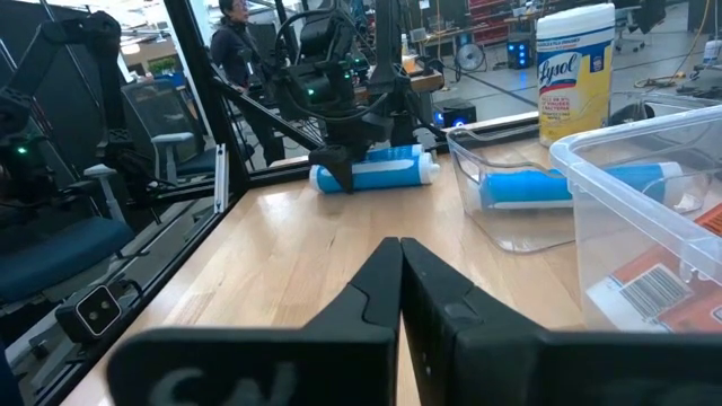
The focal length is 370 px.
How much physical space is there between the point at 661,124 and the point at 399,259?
0.848 feet

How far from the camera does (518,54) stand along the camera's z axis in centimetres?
467.3

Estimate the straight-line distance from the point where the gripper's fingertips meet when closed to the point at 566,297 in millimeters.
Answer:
282

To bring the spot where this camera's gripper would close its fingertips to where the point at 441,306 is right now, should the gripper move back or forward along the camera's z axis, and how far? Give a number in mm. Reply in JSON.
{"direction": "back", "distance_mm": 41}

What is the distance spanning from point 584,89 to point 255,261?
1.838ft

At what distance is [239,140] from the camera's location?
788mm

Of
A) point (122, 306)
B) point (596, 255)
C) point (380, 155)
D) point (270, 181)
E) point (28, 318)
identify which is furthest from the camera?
point (28, 318)

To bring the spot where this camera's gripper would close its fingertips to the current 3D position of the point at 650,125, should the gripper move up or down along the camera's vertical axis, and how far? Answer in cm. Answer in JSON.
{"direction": "up", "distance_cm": 7.0}

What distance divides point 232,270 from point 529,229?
1.249 feet

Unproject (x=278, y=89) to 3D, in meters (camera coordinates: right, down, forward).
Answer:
(-0.117, -0.164, 0.533)

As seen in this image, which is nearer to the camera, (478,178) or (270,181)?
(478,178)

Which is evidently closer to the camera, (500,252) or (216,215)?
(500,252)

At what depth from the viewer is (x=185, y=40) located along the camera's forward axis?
68.0 centimetres

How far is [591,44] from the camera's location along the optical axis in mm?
541

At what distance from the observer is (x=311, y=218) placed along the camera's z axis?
0.590 metres

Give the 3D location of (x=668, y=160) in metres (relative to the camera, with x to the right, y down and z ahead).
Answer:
(0.220, -0.030, 0.258)

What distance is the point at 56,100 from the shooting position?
2.071m

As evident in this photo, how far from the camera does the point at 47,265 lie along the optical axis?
4.799 feet

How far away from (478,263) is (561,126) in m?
0.355

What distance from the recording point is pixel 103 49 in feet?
2.514

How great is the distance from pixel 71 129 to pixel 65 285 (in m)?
1.014

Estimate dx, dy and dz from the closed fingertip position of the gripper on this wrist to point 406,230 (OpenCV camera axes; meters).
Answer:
(0.054, 0.019, 0.381)

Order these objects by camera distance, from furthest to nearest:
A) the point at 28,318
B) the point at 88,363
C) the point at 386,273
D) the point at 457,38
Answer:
the point at 457,38, the point at 28,318, the point at 88,363, the point at 386,273

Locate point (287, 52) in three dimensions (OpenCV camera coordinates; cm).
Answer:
(-11.3, -23.9, 58.3)

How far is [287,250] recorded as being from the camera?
0.509 metres

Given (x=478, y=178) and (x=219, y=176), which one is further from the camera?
(x=219, y=176)

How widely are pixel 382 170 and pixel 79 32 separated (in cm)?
69.3
